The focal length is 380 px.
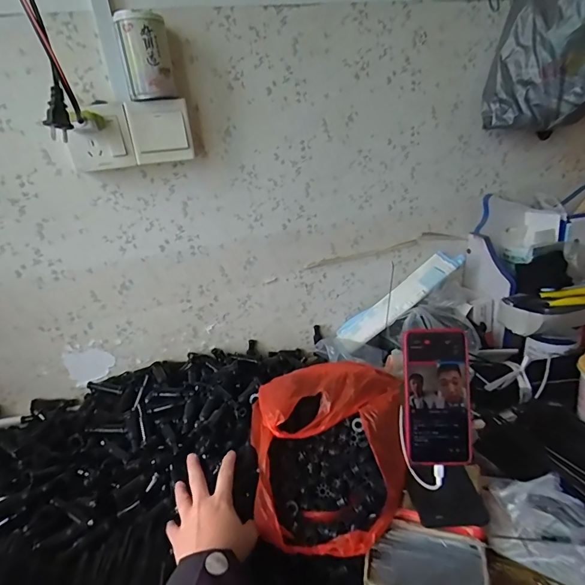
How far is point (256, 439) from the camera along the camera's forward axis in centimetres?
52.9

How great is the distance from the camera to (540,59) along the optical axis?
0.67 metres

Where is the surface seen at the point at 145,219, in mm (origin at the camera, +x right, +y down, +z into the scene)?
(-249, -124, 648)

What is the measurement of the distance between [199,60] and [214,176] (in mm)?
173

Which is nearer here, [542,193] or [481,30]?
[481,30]

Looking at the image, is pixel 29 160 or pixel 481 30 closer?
pixel 29 160

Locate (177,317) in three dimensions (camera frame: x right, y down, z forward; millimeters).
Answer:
(-220, 47, 729)

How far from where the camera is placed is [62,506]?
511 mm

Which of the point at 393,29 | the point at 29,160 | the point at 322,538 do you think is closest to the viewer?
the point at 322,538

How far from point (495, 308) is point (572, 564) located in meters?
0.50

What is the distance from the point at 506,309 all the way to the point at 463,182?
0.936 ft

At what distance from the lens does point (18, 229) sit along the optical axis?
59.7 centimetres

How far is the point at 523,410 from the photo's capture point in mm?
620

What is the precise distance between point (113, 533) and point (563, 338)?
849mm

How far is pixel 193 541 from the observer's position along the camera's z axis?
390 millimetres

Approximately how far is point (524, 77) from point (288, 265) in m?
0.55

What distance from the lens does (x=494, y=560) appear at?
458 millimetres

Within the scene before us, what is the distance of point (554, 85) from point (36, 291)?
3.144 ft

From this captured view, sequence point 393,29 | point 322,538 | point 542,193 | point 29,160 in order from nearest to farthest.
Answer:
point 322,538
point 29,160
point 393,29
point 542,193

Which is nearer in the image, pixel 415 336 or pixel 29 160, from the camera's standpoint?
pixel 415 336

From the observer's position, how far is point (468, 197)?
33.36 inches

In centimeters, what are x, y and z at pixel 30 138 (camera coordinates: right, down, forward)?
(-38.7, -22.7, 56.3)

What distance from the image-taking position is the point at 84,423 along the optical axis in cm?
64.3
